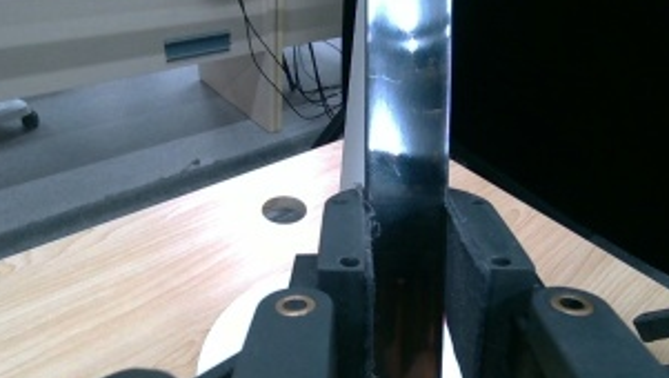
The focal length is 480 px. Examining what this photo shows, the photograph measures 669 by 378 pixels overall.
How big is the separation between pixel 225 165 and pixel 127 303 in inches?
48.74

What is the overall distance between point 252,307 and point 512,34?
1.104 m

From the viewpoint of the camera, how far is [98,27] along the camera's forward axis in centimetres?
129.7

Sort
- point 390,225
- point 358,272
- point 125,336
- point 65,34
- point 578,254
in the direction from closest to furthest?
point 358,272, point 390,225, point 125,336, point 578,254, point 65,34

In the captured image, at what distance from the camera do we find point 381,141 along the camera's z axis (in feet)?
0.312

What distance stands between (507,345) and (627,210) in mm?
1302

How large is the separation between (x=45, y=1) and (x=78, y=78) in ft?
0.682

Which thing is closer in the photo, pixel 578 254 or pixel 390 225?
pixel 390 225

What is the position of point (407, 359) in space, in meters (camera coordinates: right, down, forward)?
(0.015, 0.034, 0.096)

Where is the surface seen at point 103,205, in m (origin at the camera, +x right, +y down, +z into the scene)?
(-0.674, 0.050, 1.434)

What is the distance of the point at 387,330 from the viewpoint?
0.096 meters

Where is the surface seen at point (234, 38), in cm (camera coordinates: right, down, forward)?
(-31.5, -47.4, 155.3)

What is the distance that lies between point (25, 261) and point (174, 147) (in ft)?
4.250

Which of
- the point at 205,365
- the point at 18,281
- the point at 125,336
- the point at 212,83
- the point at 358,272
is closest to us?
the point at 358,272

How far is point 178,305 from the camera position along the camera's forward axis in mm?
424

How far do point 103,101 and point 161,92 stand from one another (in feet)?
0.727

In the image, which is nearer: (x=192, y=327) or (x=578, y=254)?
(x=192, y=327)

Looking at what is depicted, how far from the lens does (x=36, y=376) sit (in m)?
0.361

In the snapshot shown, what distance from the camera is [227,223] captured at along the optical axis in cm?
51.7

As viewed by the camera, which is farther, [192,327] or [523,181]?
[523,181]

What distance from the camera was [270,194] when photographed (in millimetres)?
563

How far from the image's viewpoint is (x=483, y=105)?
1.406m

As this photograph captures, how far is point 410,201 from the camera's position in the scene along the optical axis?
0.095 m
